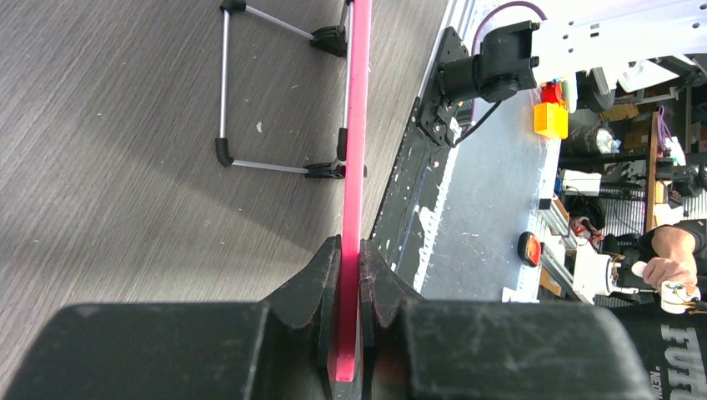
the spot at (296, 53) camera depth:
382mm
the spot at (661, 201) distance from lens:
2315mm
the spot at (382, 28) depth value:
482mm
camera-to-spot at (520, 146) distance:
802mm
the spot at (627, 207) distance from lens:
2639mm
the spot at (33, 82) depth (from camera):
235mm
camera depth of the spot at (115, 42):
267mm
